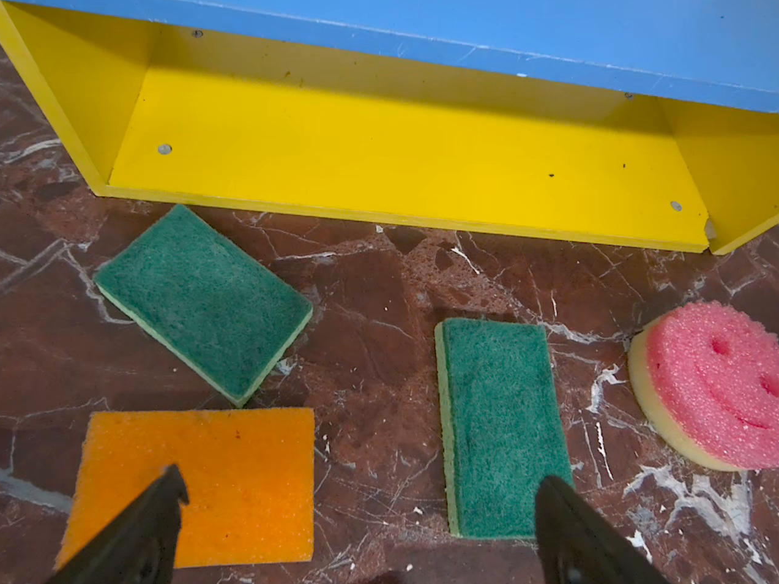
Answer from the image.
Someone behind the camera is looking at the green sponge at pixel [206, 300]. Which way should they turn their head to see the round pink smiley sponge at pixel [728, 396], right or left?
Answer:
right
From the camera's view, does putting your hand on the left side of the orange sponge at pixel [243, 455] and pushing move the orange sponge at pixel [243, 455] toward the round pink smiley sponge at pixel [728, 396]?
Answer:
yes
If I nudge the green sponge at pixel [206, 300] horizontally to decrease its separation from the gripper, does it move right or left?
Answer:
right
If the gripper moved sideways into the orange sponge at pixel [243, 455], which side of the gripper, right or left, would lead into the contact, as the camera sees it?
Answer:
left
